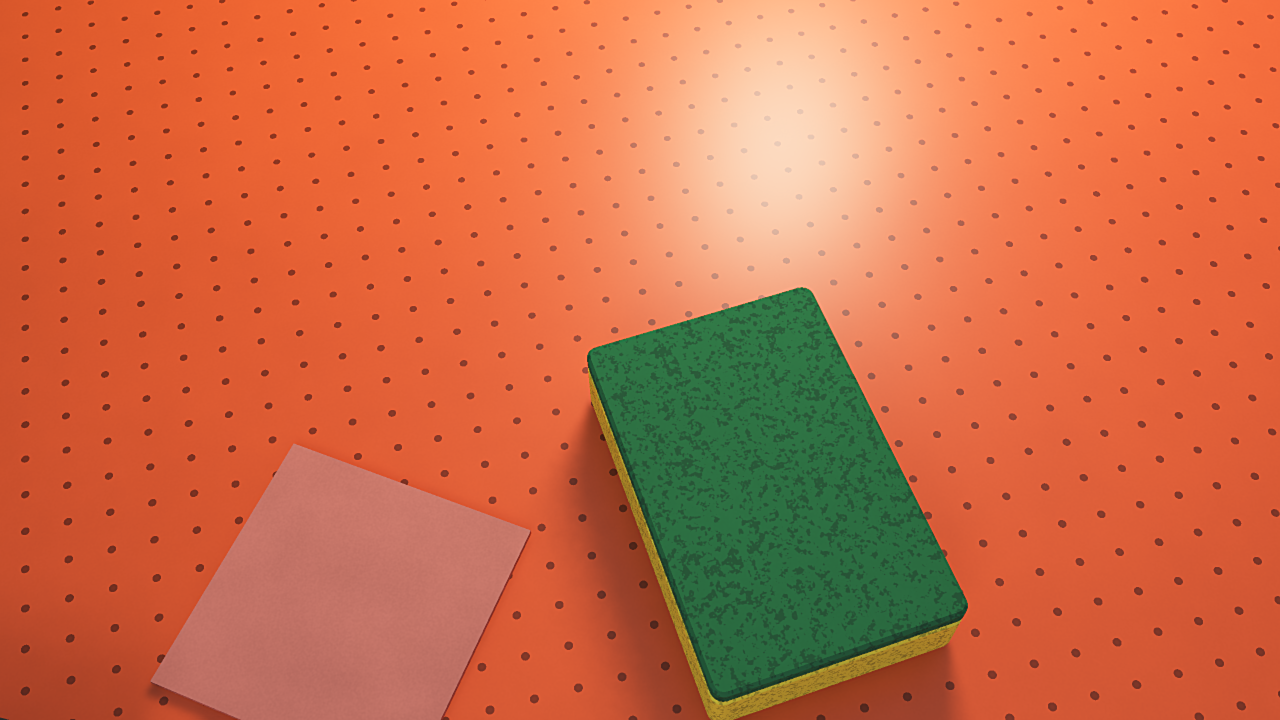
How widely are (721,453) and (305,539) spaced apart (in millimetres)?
124

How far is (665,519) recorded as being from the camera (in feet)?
1.145

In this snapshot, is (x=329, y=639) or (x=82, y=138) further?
(x=82, y=138)

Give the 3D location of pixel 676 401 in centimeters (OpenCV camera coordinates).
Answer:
(1.0, 1.2, 36.8)

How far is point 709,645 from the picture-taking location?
330mm

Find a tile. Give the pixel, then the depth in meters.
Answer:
(343, 600), 0.364 meters

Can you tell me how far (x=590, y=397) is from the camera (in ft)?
1.312

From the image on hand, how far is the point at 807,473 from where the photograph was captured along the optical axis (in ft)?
1.167

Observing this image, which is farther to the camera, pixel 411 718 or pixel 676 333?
pixel 676 333

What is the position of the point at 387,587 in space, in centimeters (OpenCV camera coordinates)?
(-7.2, 6.5, 36.6)

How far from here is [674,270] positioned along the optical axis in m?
0.425

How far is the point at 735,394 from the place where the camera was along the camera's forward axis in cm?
36.9

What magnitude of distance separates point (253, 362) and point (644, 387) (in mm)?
130

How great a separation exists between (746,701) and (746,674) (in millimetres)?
12

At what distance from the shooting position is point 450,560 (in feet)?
1.213

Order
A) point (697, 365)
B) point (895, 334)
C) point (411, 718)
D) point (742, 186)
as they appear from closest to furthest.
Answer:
point (411, 718)
point (697, 365)
point (895, 334)
point (742, 186)

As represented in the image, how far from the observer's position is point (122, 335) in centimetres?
41.4

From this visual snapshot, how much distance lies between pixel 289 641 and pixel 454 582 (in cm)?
4.8
